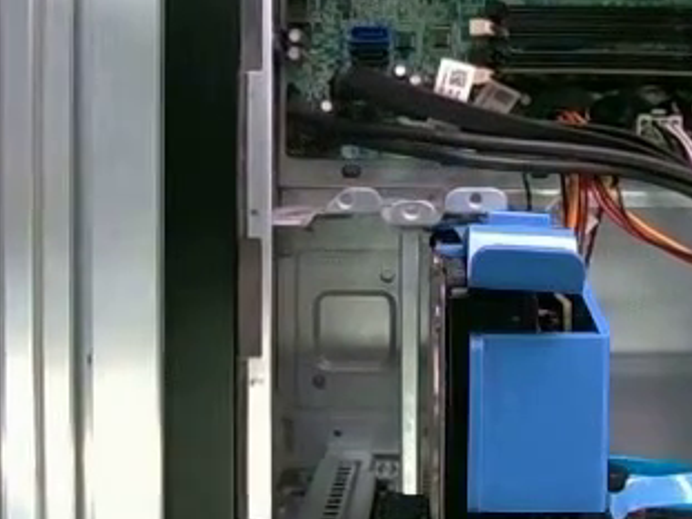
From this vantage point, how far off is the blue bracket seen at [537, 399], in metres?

approx. 0.125 m

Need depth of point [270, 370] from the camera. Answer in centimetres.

approx. 24.4 cm

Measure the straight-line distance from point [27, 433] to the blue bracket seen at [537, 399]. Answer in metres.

approx. 0.355 m

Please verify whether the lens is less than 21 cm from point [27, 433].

no

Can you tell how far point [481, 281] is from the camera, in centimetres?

approx. 13.0 cm

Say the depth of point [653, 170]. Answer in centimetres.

approx. 31.1 cm

